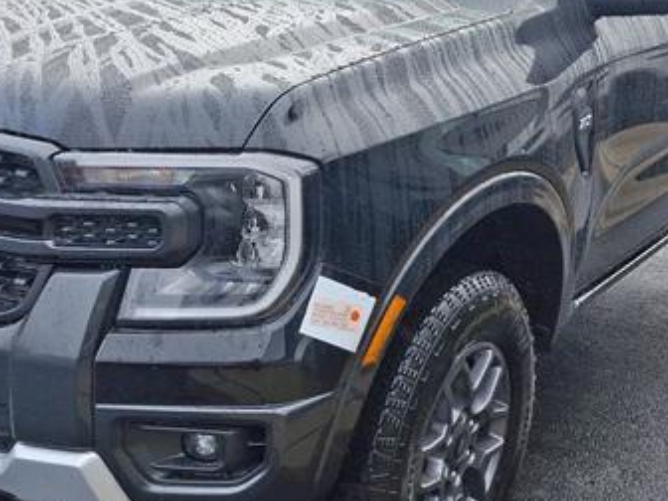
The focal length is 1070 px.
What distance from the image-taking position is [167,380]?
1.90 meters

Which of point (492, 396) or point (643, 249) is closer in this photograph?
point (492, 396)

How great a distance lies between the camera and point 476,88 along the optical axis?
241cm

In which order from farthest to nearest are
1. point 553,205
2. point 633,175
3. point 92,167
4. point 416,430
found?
point 633,175, point 553,205, point 416,430, point 92,167

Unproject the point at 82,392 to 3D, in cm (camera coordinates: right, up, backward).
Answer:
(-45, -25, -190)

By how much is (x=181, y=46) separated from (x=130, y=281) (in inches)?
22.5

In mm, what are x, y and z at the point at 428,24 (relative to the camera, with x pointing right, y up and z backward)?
(220, 528, -2499)

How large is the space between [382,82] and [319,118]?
0.81 ft

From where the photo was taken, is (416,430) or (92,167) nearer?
(92,167)

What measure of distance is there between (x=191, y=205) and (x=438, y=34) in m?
0.84

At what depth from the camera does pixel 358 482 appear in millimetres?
2182

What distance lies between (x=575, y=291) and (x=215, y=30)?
4.48 feet

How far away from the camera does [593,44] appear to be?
9.58 feet

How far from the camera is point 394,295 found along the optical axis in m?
2.10

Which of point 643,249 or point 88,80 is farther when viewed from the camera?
point 643,249

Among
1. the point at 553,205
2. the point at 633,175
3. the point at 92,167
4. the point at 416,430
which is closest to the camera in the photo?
the point at 92,167

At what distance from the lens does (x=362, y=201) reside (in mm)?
2036

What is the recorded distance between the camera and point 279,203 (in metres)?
1.92

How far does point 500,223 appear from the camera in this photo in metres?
2.63

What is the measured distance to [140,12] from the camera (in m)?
2.54

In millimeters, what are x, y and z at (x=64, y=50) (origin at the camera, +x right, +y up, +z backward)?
(-550, 408, -2153)

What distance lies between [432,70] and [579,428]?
5.53 feet

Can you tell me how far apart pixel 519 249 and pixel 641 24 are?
0.89 metres
